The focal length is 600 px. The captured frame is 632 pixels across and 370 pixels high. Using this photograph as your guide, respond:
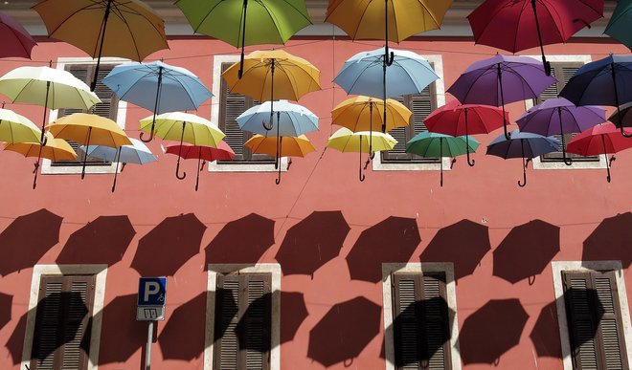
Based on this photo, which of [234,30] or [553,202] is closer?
[234,30]

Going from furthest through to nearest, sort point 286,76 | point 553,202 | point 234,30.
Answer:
point 553,202 > point 286,76 > point 234,30

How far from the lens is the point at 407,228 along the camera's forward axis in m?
8.57

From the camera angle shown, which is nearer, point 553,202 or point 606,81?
point 606,81

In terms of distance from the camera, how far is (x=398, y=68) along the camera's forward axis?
7199 millimetres

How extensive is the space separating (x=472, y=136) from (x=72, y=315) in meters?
6.24

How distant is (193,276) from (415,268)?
10.1ft

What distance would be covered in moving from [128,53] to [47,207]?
3469 mm

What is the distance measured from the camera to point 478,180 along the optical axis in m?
8.80

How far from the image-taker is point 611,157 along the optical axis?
29.1 ft

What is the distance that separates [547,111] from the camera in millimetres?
7555

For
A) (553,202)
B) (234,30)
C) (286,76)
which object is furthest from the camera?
(553,202)

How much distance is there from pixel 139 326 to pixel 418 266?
390 cm

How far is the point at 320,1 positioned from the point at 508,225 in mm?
4419

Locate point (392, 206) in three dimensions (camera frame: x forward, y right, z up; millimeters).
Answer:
(8641, 1090, -315)

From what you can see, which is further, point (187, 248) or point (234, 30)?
point (187, 248)

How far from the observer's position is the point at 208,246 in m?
8.46

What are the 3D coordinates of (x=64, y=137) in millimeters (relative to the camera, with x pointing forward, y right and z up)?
(7637, -3182, 606)

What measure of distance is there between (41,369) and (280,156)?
4209mm

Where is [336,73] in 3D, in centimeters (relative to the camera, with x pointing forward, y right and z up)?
(930, 32, 173)

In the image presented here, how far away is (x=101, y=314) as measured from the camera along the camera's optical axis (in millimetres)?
8156

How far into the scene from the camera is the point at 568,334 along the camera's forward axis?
8.14 m

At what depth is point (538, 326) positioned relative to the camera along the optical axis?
26.9ft
